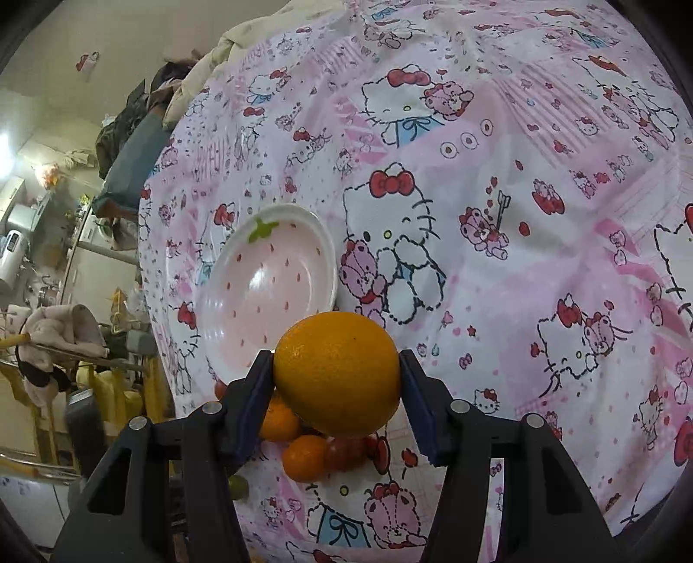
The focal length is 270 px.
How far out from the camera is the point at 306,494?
0.187 meters

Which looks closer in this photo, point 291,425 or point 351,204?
point 291,425

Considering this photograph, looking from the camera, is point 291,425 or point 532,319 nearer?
point 532,319

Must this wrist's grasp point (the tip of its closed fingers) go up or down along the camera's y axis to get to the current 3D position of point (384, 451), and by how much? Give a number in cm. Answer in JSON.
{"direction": "down", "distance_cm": 8.0}

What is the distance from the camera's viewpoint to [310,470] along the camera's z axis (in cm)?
17.2

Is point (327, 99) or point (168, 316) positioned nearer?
point (327, 99)

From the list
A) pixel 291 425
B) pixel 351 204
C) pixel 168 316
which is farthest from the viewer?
pixel 168 316

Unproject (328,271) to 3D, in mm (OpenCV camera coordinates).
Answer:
(-6, -15, 227)

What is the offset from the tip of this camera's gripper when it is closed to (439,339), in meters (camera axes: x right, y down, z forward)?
(0.069, -0.003, 0.040)

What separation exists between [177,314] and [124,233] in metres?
0.625

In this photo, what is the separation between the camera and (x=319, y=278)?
0.814 feet

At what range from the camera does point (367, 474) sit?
0.167 m

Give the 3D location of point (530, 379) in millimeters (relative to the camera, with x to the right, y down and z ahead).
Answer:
(119, 55, 125)

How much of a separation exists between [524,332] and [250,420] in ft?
0.513

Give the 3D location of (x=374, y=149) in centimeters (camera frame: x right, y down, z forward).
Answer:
(3.8, -13.9, 23.8)

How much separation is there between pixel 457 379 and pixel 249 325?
0.742 feet

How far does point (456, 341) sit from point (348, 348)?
96 mm

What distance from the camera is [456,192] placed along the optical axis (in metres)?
0.188

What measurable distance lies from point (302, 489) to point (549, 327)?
0.237 m

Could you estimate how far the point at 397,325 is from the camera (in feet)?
0.627

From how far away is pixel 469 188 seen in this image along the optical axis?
184 mm

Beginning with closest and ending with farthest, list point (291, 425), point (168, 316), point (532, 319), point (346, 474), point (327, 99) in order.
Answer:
1. point (532, 319)
2. point (346, 474)
3. point (291, 425)
4. point (327, 99)
5. point (168, 316)

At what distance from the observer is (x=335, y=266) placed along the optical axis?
8.45 inches

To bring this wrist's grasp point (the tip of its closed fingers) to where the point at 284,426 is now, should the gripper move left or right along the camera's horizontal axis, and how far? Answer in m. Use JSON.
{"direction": "left", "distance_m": 0.046}

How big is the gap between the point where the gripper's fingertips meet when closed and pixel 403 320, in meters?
0.079

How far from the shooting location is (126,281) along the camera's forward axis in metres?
2.034

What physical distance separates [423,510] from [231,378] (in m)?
0.216
